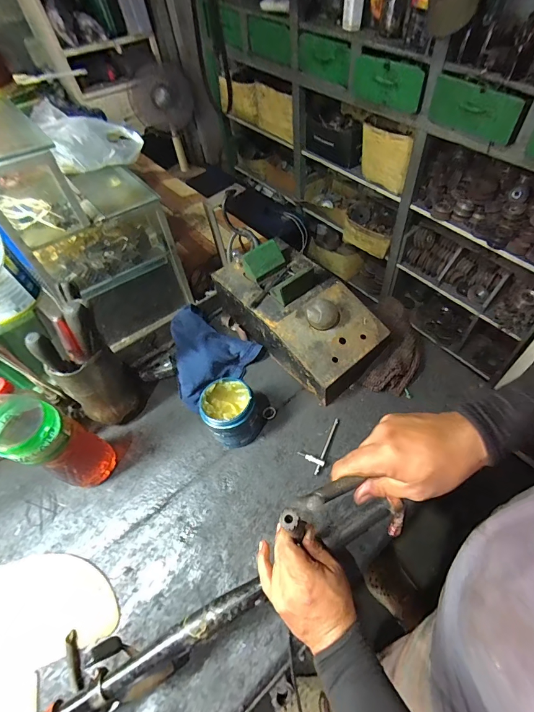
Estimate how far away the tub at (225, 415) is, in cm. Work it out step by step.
Endpoints: (211, 383), (253, 441)
True size: about 12.6 cm
Apparent size = sqrt((253 - 211)^2 + (441 - 383)^2) = 72 px
Focal length: about 350 px
Depth = focal length * true size / apparent size = 350 * 12.6 / 72 = 61.2 cm
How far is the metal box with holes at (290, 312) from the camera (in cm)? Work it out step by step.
Endpoints: (230, 261), (356, 380)
True size: about 35.3 cm
Apparent size = sqrt((356 - 230)^2 + (380 - 261)^2) = 173 px
Depth = focal length * true size / apparent size = 350 * 35.3 / 173 = 71.4 cm
